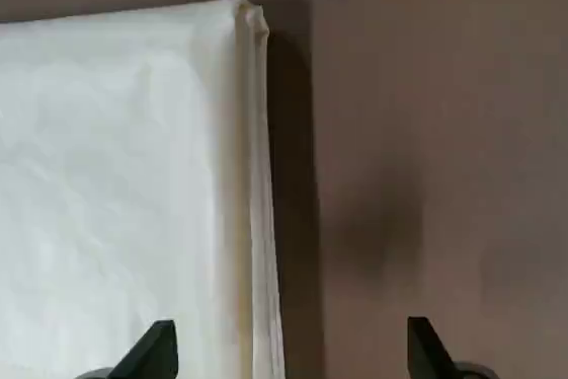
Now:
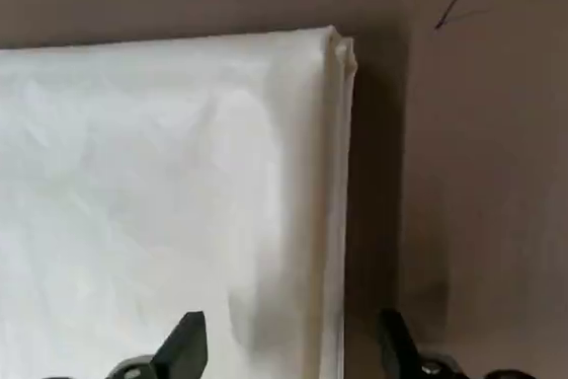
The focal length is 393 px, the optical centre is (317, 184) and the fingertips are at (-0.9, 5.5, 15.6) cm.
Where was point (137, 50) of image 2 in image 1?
[78, 22]
